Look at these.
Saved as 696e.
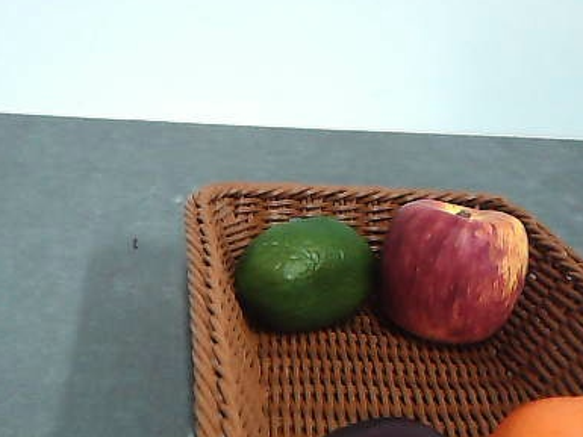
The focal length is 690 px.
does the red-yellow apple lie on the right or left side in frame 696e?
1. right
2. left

1

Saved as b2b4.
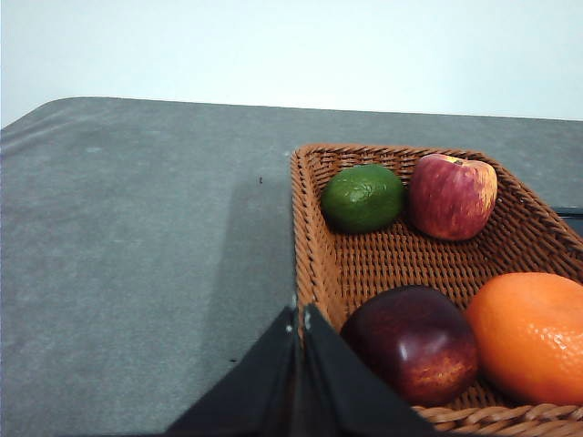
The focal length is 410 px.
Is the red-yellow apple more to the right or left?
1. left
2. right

2

